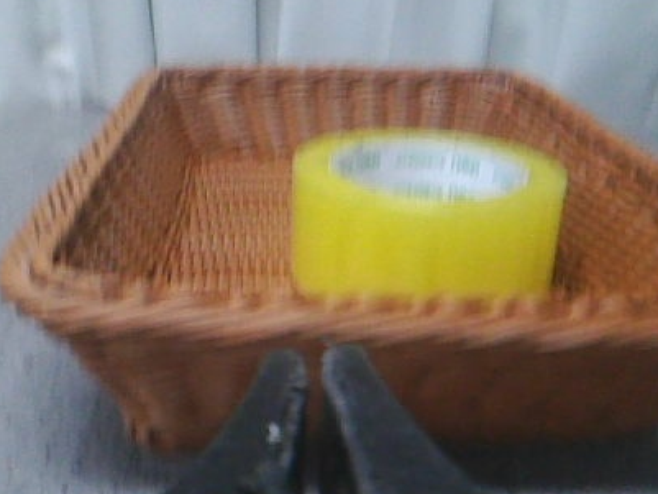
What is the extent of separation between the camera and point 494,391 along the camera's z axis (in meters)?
0.235

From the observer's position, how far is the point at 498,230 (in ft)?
0.952

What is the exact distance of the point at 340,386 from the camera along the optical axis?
99 millimetres

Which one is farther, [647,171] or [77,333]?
[647,171]

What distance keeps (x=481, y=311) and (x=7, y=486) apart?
0.477 feet

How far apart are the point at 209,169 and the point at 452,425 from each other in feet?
0.893

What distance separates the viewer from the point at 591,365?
0.224 m

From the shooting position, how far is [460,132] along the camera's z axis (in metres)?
0.513

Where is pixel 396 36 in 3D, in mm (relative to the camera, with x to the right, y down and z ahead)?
(53, -164, 628)

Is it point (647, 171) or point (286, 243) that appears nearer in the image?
point (647, 171)

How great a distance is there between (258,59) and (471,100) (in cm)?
20.7

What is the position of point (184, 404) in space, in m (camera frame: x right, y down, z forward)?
(-0.041, 0.045, 0.231)

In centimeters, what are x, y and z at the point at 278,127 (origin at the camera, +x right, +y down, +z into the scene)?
(-3.2, -7.5, 50.2)

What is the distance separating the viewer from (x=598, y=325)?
0.208 metres

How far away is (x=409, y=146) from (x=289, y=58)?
0.974ft

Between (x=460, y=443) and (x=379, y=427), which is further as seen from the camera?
(x=460, y=443)

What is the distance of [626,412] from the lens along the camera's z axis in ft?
0.824

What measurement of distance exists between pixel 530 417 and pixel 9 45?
53.1cm

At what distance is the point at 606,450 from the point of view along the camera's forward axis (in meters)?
0.269

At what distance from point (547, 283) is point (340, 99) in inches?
8.83

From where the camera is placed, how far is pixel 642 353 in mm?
218

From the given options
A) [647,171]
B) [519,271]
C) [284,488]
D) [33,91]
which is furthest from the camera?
[33,91]

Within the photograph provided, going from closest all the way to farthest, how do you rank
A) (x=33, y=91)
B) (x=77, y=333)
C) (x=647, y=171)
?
(x=77, y=333), (x=647, y=171), (x=33, y=91)
